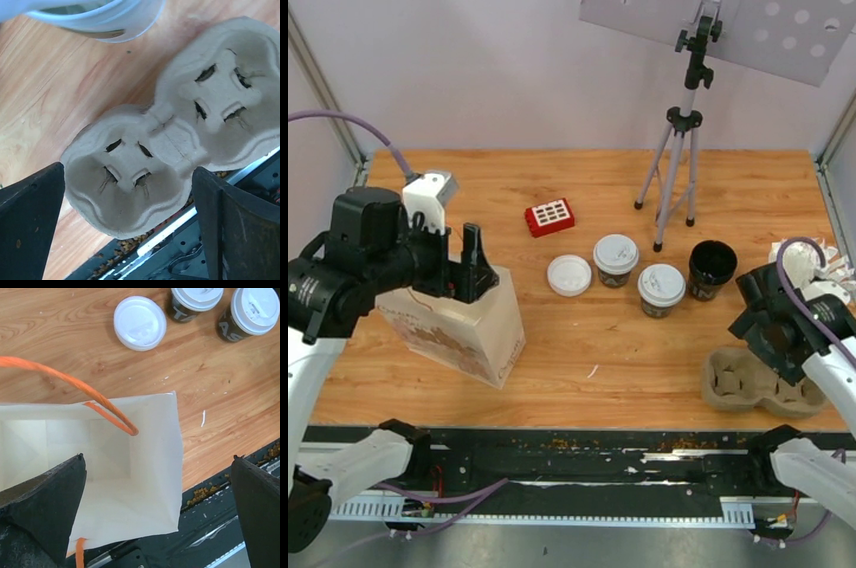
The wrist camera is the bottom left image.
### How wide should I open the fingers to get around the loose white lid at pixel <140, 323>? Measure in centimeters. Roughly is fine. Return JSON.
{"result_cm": 9}

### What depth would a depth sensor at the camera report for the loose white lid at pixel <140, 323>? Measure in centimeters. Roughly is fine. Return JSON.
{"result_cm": 44}

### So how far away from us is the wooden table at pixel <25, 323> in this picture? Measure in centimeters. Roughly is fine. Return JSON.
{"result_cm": 42}

